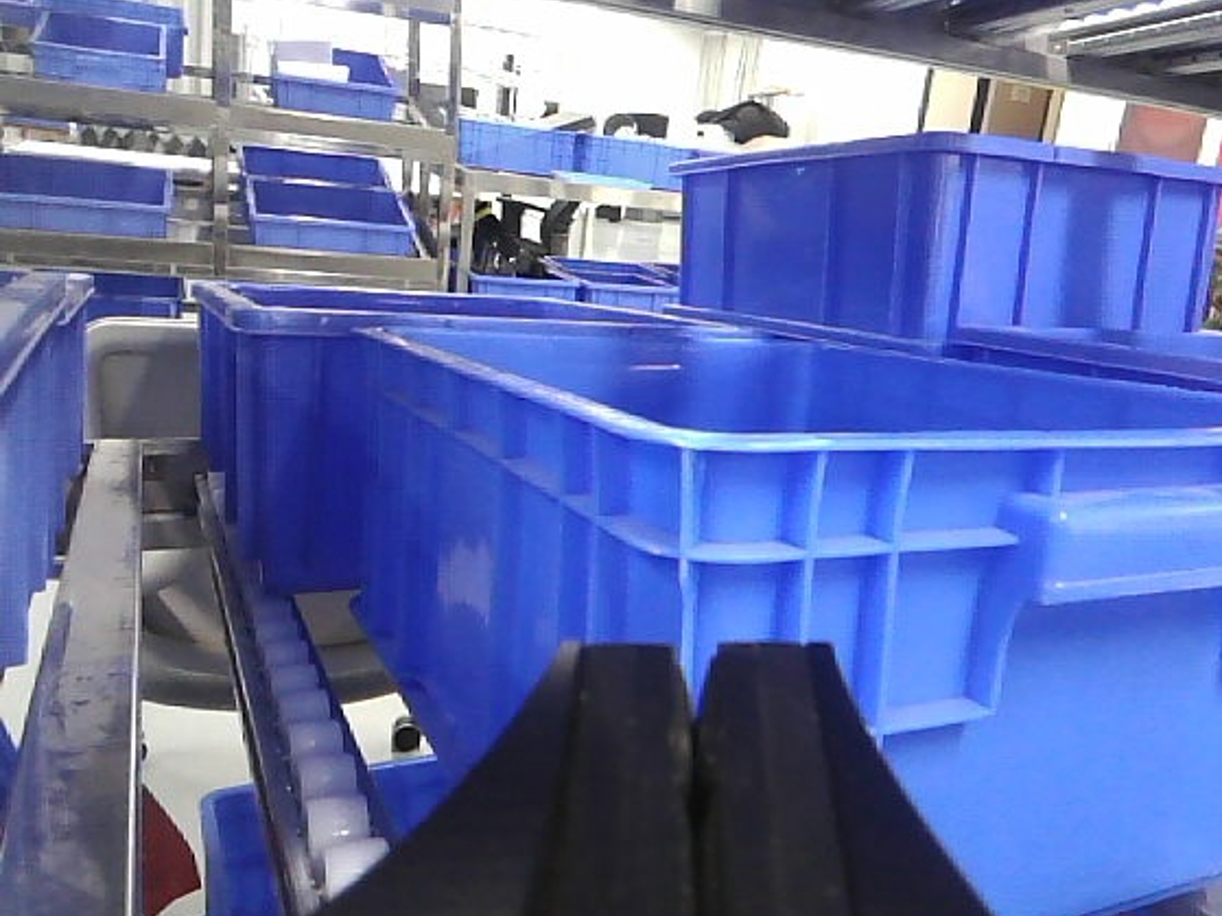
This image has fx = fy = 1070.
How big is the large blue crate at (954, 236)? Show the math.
Actual span: about 52.2 cm
Edge pixels: (685, 236), (1214, 236)
Span in pixels = 1214 - 685 = 529 px
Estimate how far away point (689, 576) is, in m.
0.273
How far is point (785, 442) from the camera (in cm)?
27.1
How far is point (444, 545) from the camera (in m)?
0.451
